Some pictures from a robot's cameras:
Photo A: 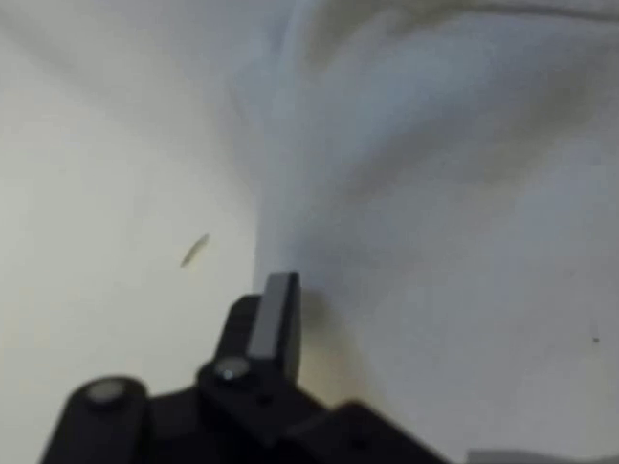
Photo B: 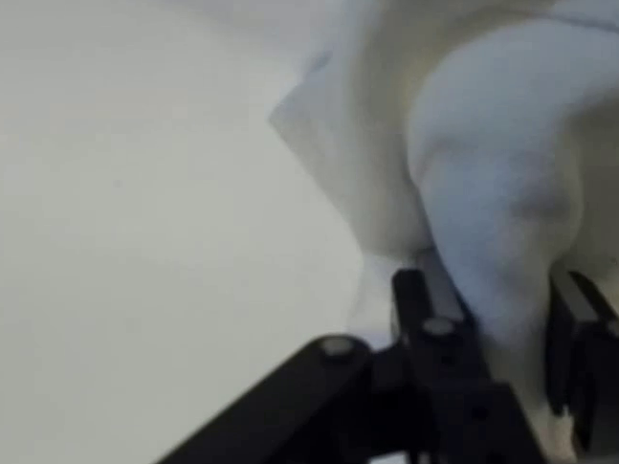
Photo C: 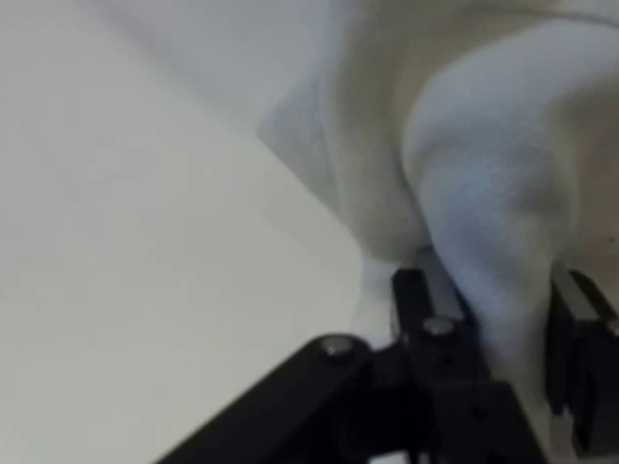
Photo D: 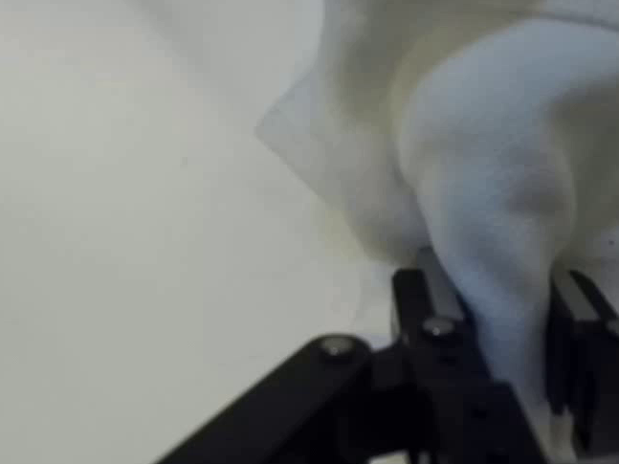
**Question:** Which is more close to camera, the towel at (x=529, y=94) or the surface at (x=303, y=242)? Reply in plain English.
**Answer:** The towel at (x=529, y=94) is closer to the camera.

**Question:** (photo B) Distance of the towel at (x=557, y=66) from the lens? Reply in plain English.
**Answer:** The towel at (x=557, y=66) sits about 139 mm away.

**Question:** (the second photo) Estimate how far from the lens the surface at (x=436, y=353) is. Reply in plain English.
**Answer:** It's about 121 mm away.

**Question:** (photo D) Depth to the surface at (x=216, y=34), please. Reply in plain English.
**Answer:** Its depth is about 185 mm.

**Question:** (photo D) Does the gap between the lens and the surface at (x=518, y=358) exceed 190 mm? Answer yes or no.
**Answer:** No.

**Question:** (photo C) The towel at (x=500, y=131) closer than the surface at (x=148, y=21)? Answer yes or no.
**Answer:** Yes.

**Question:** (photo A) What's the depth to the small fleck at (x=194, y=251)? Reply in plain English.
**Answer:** 208 mm, roughly.

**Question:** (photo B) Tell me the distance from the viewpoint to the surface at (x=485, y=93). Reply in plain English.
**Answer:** It's roughly 143 mm from the lens.

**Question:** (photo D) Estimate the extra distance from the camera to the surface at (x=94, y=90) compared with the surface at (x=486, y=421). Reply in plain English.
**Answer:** Close to 109 mm.

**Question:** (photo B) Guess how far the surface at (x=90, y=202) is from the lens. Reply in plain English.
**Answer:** Close to 216 mm.

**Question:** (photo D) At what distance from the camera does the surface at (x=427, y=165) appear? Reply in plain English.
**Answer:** I'd say 147 mm.

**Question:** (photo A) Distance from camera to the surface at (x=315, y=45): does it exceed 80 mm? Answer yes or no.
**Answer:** Yes.

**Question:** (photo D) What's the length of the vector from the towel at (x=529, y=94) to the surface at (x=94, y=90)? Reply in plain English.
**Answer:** I get 125 mm.

